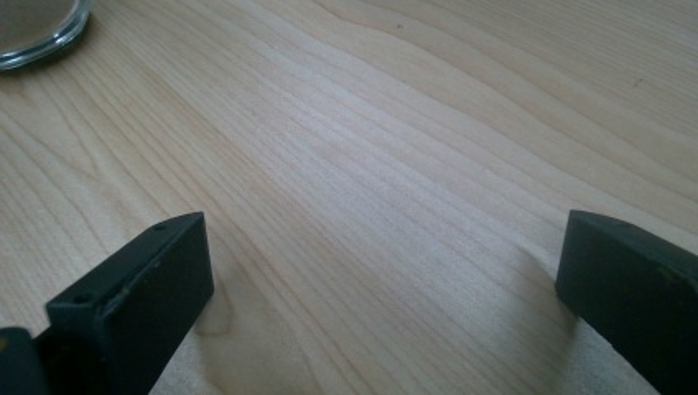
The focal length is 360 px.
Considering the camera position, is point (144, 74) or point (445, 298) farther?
point (144, 74)

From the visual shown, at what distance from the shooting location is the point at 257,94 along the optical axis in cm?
16.9

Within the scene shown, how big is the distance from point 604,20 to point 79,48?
0.921 feet

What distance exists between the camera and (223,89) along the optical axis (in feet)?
0.56

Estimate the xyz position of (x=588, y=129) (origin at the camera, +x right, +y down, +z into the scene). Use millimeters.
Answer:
(107, -30, 159)

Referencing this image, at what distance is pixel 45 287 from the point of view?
0.13 m

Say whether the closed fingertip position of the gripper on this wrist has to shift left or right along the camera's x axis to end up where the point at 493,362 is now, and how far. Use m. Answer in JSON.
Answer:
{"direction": "right", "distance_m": 0.038}

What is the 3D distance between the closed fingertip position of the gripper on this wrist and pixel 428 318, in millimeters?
40

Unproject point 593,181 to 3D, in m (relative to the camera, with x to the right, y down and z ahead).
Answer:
(0.101, -0.006, 0.146)

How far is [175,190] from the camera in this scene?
0.14m

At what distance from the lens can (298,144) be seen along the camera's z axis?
15.5 centimetres

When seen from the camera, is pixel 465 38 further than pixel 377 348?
Yes

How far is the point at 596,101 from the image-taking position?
0.17 metres

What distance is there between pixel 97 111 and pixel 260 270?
114 millimetres

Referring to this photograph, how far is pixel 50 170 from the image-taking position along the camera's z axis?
0.491 feet

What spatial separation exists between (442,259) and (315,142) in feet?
0.23

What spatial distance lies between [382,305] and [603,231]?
0.228 ft

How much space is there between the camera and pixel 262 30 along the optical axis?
0.627 ft

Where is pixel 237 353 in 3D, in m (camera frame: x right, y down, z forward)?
(-0.036, 0.051, 0.116)

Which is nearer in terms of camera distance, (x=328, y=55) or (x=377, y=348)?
(x=377, y=348)

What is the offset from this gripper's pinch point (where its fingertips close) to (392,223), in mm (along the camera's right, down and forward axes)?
(8, 3, 25)

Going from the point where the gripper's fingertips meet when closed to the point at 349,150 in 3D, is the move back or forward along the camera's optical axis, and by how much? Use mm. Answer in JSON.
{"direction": "forward", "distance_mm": 41}

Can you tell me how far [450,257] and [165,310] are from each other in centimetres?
9.5

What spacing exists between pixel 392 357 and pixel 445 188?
0.07m

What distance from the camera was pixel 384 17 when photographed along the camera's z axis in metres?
0.20
